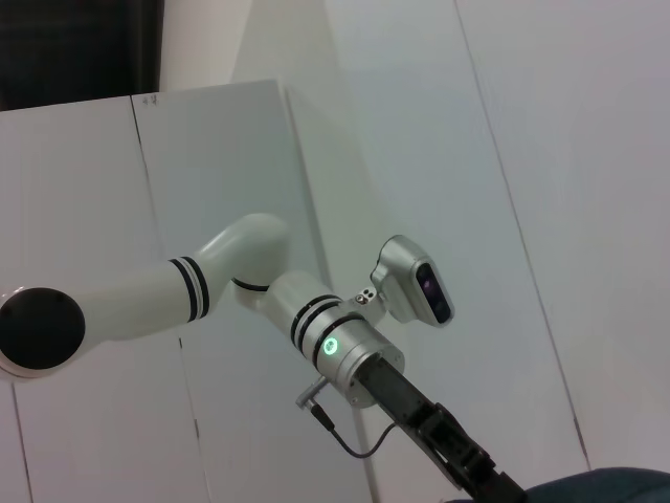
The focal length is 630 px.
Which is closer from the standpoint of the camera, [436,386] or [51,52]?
[436,386]

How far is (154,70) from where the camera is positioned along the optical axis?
11.589ft

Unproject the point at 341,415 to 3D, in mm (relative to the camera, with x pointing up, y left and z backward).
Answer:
(-368, 1, -1442)

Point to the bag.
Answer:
(619,488)

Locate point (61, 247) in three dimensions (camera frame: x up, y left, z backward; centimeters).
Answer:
(1.3, 61.9, -141.0)

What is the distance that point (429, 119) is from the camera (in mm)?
919

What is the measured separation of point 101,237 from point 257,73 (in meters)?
0.638

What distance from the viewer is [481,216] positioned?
832 mm

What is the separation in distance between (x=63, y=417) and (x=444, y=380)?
82.2 centimetres

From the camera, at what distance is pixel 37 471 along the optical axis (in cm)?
129.2

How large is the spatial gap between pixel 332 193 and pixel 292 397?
471 millimetres

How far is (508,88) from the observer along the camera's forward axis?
738 millimetres

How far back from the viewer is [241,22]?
1.784 m

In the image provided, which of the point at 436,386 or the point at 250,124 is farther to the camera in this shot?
the point at 250,124

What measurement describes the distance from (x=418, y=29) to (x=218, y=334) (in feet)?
2.721

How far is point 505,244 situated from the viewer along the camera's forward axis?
790 mm

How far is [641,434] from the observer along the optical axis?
24.47 inches

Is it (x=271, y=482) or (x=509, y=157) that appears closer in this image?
(x=509, y=157)
